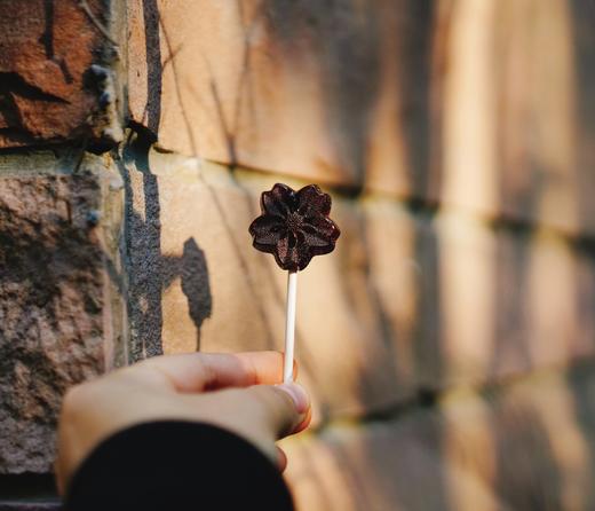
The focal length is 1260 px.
If you stretched a string from the spot at pixel (x=427, y=193) straight to the lollipop @ (x=293, y=241), how long would it be? Answer: 25.5 cm
What's the range from the camera to the white lollipop stick @ (x=290, y=327)? Answer: 55.1 cm
Compare the lollipop @ (x=293, y=241) with the spot at pixel (x=427, y=193): which one is closer to the camera? Answer: the lollipop @ (x=293, y=241)
How far does the spot at pixel (x=114, y=241) lie from the point of view of this shot? Answer: 53.3 cm
What's the spatial distance between the spot at pixel (x=13, y=205) and the white lollipop stick @ (x=290, y=327)? Answer: 12.9 cm
What's the length of the vector from the spot at pixel (x=55, y=100) to the spot at pixel (x=114, y=241)? Answer: 6.4 cm
